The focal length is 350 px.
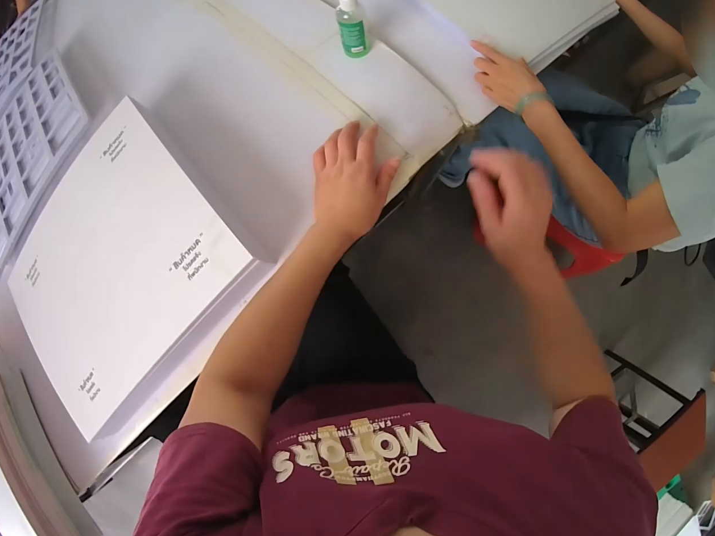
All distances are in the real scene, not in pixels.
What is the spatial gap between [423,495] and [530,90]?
0.46 meters

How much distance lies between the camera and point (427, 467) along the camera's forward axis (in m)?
0.23

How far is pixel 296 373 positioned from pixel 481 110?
48.4cm

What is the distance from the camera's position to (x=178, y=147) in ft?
1.50

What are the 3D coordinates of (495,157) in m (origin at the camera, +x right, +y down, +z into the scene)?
(0.127, -0.101, 0.293)

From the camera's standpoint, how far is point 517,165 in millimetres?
290

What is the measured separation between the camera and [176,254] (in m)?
0.38

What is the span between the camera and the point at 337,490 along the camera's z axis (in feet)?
0.67

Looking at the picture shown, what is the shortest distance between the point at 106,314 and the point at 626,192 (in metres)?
0.84

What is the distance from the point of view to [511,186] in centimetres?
29.3

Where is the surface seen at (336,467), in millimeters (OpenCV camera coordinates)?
(-15, 151, 234)

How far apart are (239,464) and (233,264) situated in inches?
8.72

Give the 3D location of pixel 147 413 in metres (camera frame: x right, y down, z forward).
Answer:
(-0.339, 0.237, 0.459)

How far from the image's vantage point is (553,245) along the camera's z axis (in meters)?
0.96

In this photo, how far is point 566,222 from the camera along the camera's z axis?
0.65m

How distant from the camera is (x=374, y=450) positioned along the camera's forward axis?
257 mm
